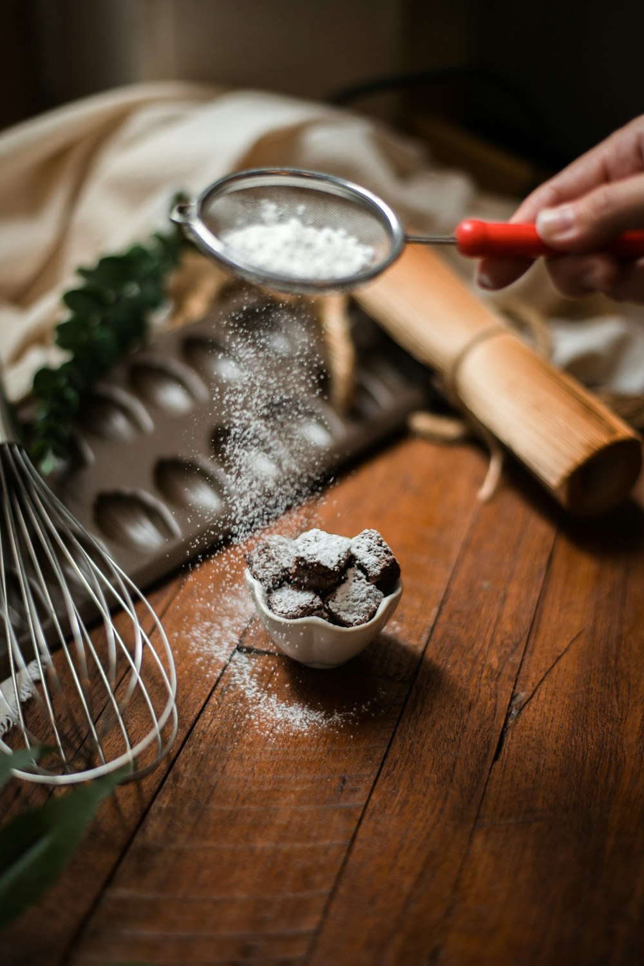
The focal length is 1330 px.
Find the depth of the madeleine baking pan. Roughly is fine. Tell me briefly.
The camera is 68 centimetres from the madeleine baking pan.
How much is the width of the sugar-dusted brownie at column 319, row 560? Roughly is fine. Tell me briefly.
It measures about 3 centimetres.
Which is nearer to us in this shot, the eucalyptus sprig at column 96, row 337 or the white ceramic bowl? Tell me briefly.
the white ceramic bowl
